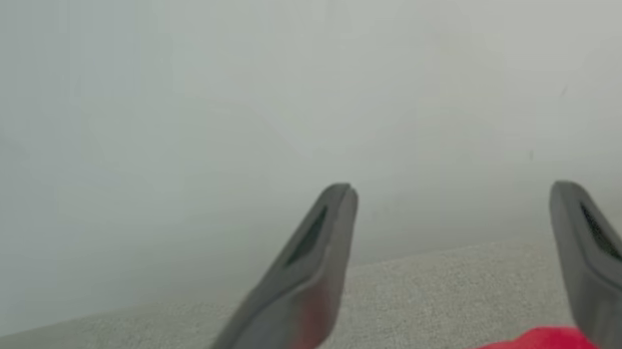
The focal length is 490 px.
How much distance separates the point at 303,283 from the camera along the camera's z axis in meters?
0.082

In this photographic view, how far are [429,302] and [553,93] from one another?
1.116 feet

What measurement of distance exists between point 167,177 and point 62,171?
0.098 meters

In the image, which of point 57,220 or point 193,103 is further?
point 57,220

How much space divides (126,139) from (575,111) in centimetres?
49.7

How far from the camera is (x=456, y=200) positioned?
24.26 inches

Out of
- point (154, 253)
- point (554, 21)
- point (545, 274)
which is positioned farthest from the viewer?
point (154, 253)

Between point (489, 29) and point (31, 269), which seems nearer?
point (489, 29)

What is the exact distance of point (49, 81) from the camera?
20.01 inches

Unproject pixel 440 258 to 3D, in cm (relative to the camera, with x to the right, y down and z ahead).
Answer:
(9.3, 6.3, 35.4)

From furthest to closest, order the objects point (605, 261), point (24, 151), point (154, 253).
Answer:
1. point (154, 253)
2. point (24, 151)
3. point (605, 261)

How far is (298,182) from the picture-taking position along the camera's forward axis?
23.13 inches

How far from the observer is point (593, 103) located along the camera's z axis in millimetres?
532

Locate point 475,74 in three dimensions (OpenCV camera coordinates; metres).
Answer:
(0.176, -0.108, 0.507)

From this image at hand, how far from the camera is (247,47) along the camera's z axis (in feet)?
1.601

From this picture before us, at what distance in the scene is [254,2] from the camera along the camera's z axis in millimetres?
462

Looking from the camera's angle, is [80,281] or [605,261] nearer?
[605,261]

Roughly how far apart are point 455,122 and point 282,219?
0.777ft

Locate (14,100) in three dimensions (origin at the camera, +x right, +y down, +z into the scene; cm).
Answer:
(-26.7, -7.1, 51.9)

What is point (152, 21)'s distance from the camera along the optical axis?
47.3 centimetres

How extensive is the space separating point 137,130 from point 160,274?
8.12 inches

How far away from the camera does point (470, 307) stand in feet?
0.995

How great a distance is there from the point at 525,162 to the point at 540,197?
0.072 metres
